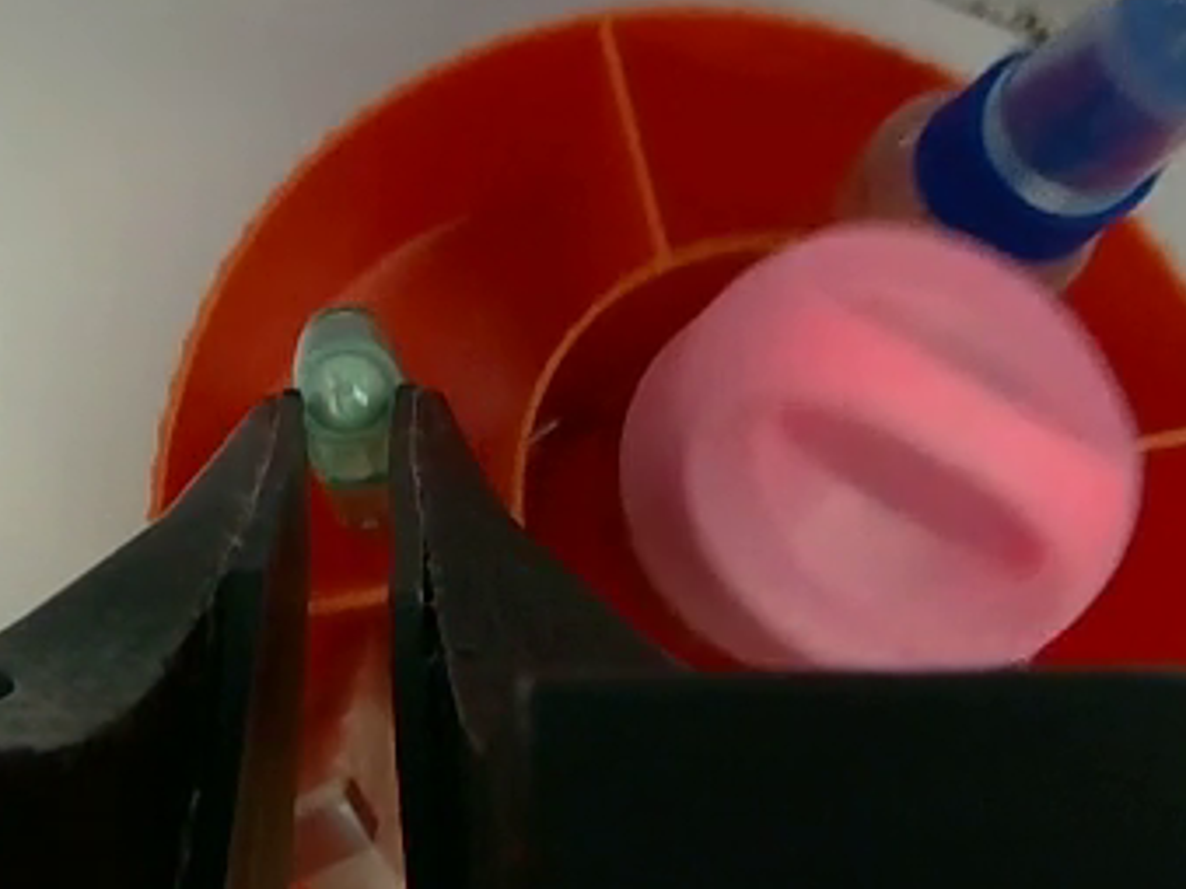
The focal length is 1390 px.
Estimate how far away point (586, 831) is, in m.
0.032
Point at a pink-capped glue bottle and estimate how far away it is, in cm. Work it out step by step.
Position in the image: (879, 456)
Opposite edges: (620, 446), (1138, 446)
Size in pixels = 1138 - 620 = 518 px
Real size ≈ 4.4 cm
Depth = focal length × real size / size in pixels = 1390 × 4.4 / 518 = 11.8 cm
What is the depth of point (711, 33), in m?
0.200
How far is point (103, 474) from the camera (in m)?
0.267
